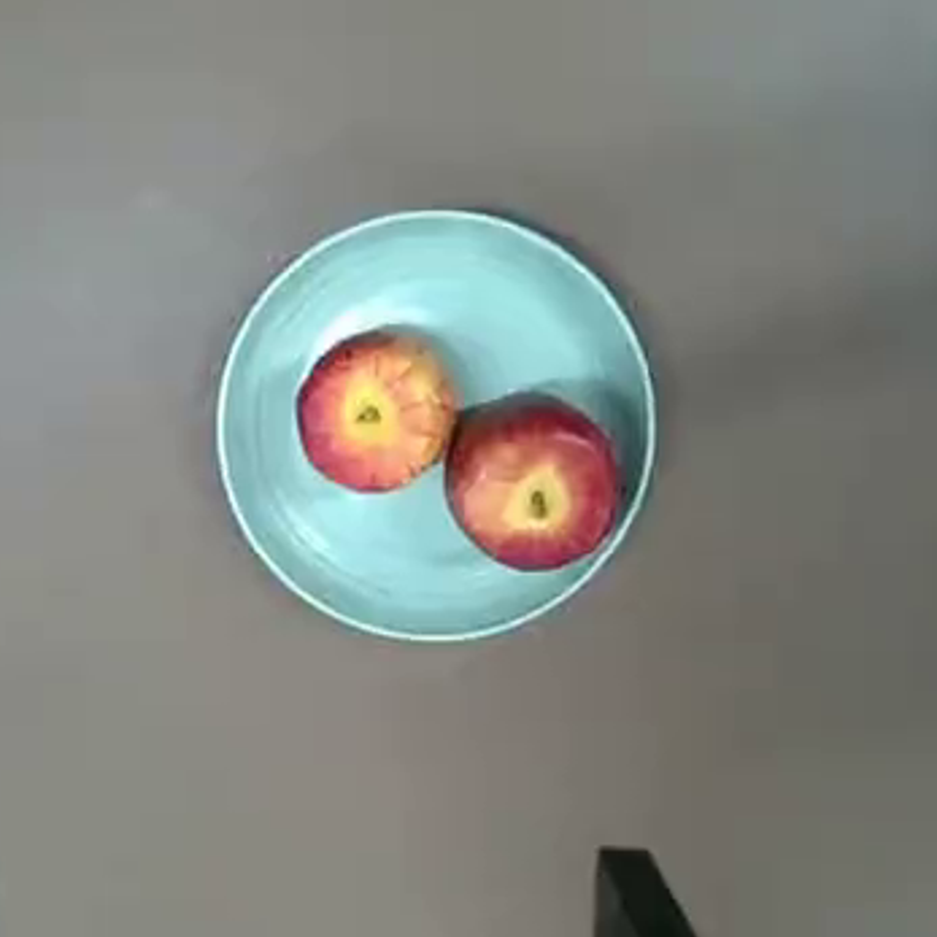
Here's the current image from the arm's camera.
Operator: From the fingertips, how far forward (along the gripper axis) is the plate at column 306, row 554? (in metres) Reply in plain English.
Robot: In the gripper's forward direction, the gap from the tips to the plate at column 306, row 554 measures 0.355 metres.
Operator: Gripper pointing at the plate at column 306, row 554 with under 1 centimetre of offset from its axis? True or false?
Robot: false
